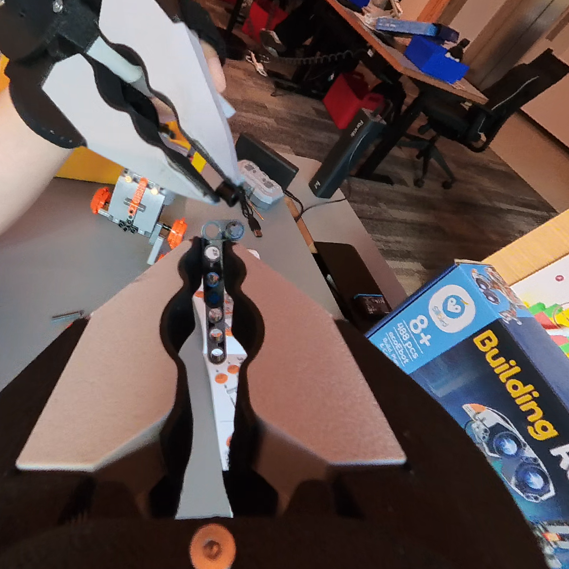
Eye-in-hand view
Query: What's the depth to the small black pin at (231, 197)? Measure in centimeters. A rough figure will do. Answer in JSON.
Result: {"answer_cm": 15}
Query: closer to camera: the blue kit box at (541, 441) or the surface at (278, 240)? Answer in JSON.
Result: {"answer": "blue kit box at (541, 441)"}
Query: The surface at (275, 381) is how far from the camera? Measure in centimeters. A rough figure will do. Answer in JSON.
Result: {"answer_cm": 8}
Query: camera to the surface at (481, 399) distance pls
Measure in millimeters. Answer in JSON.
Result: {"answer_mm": 381}
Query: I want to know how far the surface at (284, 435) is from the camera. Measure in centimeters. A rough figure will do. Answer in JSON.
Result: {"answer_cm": 7}
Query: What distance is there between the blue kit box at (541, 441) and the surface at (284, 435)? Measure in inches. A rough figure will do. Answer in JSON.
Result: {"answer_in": 14}
